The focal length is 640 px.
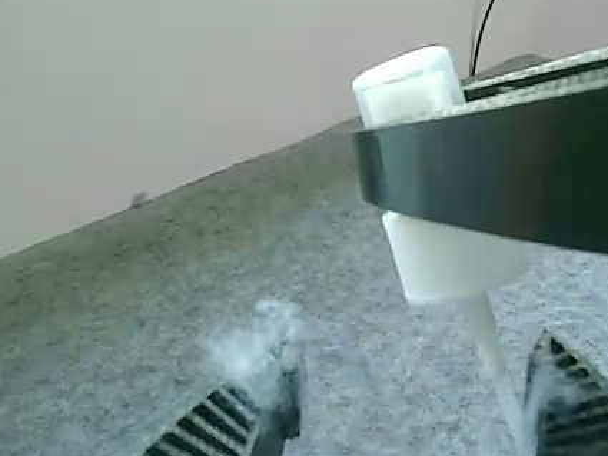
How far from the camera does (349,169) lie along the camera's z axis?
1.683 feet

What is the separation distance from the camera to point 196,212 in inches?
18.88

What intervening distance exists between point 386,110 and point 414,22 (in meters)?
0.537

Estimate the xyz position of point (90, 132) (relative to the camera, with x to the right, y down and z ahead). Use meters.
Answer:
(-0.152, -0.068, 0.468)

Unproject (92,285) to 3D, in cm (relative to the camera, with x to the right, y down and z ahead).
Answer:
(-13.4, 3.6, 41.1)

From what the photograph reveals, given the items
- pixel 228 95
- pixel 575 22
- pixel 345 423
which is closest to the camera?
pixel 345 423

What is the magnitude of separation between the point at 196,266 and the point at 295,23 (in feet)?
0.773

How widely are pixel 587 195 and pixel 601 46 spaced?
82.1 cm

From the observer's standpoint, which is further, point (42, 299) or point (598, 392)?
point (42, 299)

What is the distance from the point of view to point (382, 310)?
0.352m

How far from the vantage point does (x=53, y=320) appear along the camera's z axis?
1.253 feet

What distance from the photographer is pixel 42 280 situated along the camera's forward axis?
423 millimetres

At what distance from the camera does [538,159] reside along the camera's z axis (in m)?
0.070

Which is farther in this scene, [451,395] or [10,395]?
[10,395]

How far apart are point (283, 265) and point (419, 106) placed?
301mm

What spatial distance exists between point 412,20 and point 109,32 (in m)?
0.288

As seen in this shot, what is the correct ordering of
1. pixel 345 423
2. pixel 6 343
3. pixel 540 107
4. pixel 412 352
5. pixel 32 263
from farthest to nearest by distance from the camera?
1. pixel 32 263
2. pixel 6 343
3. pixel 412 352
4. pixel 345 423
5. pixel 540 107

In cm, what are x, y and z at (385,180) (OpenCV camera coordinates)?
(1.2, -0.7, 9.6)

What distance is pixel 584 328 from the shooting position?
32.1cm

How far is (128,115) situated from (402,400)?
303mm

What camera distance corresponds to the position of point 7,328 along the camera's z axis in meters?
0.381

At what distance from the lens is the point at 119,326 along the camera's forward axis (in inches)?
14.57
